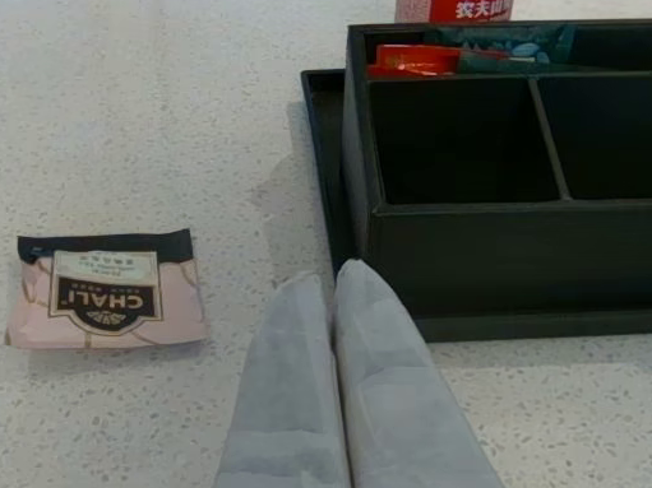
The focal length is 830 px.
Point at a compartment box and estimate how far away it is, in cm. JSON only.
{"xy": [549, 186], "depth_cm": 35.6}
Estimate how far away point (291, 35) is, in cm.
61.9
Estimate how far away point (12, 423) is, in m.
0.349
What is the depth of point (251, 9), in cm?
65.8
